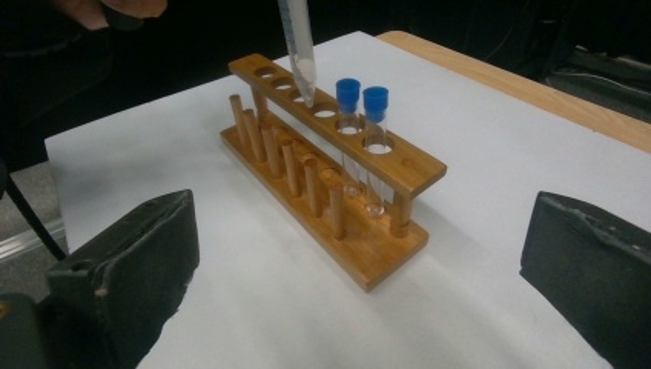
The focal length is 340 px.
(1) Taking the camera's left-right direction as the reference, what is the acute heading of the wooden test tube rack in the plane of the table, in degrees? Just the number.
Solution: 52
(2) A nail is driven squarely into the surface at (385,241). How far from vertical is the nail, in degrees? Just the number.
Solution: 2
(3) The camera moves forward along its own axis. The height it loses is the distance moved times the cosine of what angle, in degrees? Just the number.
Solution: 45
